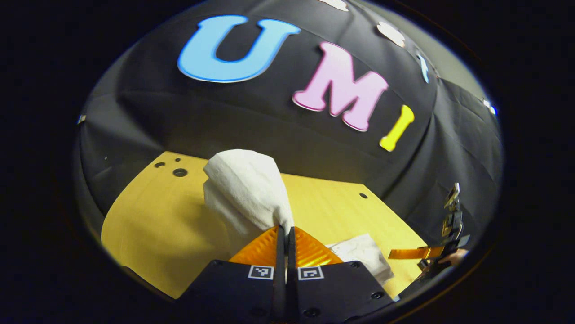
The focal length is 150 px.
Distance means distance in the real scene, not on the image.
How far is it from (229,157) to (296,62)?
35.7cm

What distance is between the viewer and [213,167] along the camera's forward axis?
14.3 cm

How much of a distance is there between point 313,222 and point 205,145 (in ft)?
1.446

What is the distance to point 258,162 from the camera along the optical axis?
152 mm

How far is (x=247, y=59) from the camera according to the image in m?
0.263

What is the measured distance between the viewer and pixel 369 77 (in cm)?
35.6

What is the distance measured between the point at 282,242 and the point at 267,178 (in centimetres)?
7.4

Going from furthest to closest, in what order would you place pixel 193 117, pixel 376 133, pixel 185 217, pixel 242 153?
pixel 376 133 > pixel 193 117 > pixel 185 217 > pixel 242 153

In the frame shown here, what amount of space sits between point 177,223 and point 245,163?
25.5 centimetres

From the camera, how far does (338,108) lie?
42.2 cm

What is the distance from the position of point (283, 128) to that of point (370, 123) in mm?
363

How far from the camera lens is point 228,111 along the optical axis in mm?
358

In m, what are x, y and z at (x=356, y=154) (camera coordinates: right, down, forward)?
(0.314, -0.052, 0.597)

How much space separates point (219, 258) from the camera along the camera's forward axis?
191 mm

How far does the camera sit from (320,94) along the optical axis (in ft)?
1.251

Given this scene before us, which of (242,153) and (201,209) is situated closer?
(242,153)

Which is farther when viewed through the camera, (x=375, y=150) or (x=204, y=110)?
(x=375, y=150)

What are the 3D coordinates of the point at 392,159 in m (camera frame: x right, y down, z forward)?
(0.633, -0.035, 0.693)

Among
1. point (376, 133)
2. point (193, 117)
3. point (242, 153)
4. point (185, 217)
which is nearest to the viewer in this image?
point (242, 153)

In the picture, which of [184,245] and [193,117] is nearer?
[184,245]

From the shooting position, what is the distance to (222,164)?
0.141m

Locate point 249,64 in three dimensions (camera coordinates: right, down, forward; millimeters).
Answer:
(-97, -293, 275)

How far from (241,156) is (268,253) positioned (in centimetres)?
11.1
